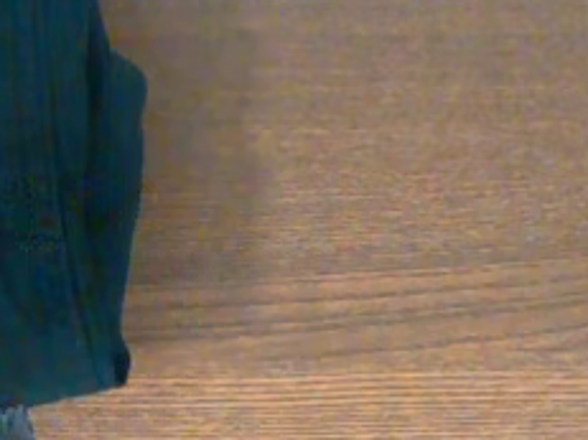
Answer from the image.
Q: Identify whichever of the spot at pixel (449,186) and the spot at pixel (1,263) lies farther from the camera.
A: The spot at pixel (449,186)
Q: Identify whichever of the spot at pixel (385,44) and the spot at pixel (579,420) lies farther from the camera.
A: The spot at pixel (385,44)
Q: Find the distance between the spot at pixel (273,253) and the camera. Answer in millimeters. Roughly is fine.
A: 334 millimetres
Q: How far is the spot at pixel (502,283) from me, looking through this camera? Answer in millimeters. Roughly is fine.
A: 316 millimetres
Q: The spot at pixel (579,420) is how far from the spot at pixel (1,263)? Answer in millimeters. Roughly is fine.
A: 200 millimetres
